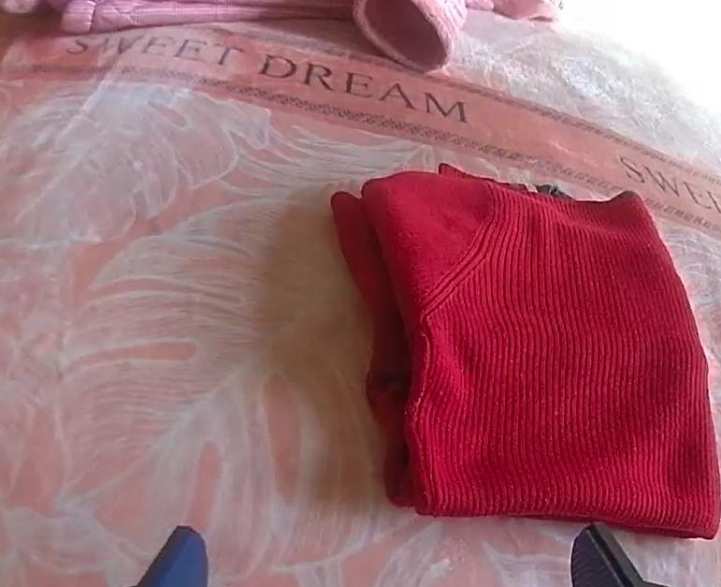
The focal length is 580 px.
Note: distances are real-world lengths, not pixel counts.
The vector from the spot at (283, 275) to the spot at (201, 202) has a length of 3 inches.
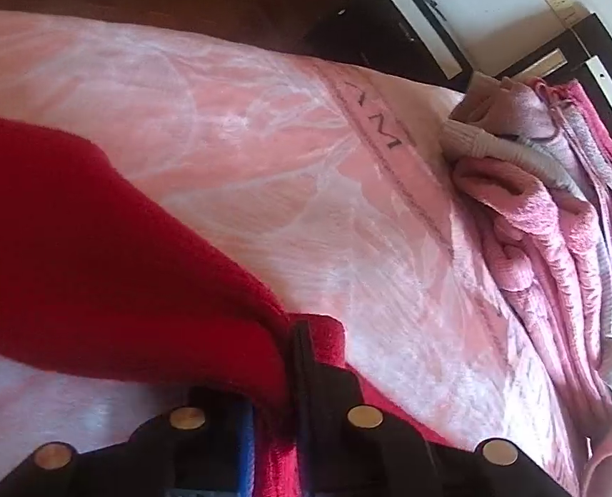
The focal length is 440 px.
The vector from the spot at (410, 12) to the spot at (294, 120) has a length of 49 inches.
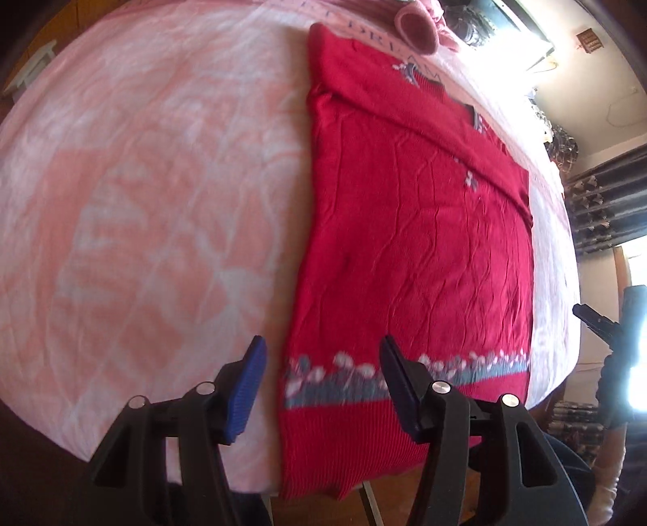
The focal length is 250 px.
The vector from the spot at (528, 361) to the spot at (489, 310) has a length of 7 inches.
